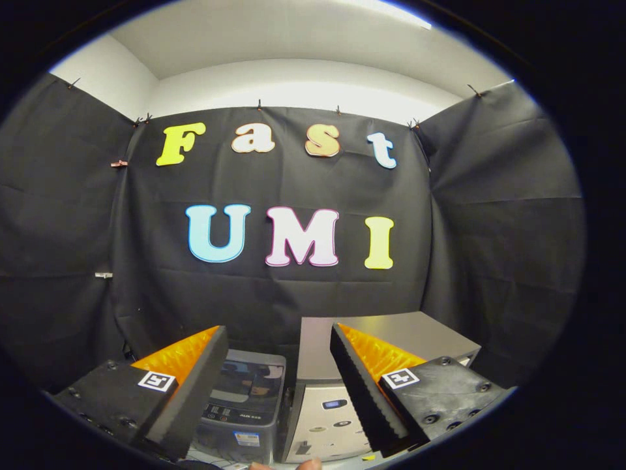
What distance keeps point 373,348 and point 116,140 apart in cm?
150.7

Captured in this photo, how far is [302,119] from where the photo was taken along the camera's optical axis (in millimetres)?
1118

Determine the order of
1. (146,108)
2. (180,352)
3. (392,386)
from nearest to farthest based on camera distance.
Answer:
1. (392,386)
2. (180,352)
3. (146,108)

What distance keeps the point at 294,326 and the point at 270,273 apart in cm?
33.1

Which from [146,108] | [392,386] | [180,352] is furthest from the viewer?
[146,108]

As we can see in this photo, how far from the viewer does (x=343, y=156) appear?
113.2cm

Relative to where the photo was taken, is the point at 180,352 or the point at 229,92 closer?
the point at 180,352

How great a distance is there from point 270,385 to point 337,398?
290 mm

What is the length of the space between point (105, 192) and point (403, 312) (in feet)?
5.985

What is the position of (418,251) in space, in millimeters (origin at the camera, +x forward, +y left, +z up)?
(1091, -598, -98)

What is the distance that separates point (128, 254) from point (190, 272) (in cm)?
39.6

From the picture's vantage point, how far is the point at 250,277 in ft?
3.118

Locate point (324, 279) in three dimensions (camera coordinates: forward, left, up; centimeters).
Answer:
(102.7, -6.0, -24.9)

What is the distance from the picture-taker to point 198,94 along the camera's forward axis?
3.318ft

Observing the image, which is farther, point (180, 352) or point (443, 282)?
point (443, 282)

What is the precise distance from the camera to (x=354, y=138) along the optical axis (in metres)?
1.156

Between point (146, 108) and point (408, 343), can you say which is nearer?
point (408, 343)

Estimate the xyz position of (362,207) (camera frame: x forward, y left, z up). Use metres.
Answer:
(1.117, -0.266, 0.166)

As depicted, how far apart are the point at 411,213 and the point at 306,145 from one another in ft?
2.380

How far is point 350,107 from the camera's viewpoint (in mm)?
1182

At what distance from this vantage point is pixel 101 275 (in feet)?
2.163

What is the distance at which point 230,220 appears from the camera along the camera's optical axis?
3.178ft

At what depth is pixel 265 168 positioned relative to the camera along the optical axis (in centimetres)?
103.9
